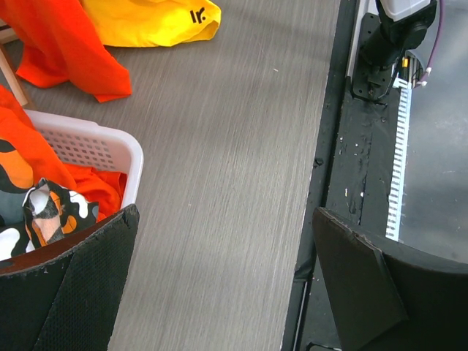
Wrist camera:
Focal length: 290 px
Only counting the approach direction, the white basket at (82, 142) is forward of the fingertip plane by 17.6 cm.
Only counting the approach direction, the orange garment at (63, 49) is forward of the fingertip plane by 23.0 cm.
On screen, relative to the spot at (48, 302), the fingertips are higher.
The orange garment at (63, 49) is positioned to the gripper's left.
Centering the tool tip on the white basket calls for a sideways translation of 18.2 cm to the left.
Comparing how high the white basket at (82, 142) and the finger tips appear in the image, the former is higher.
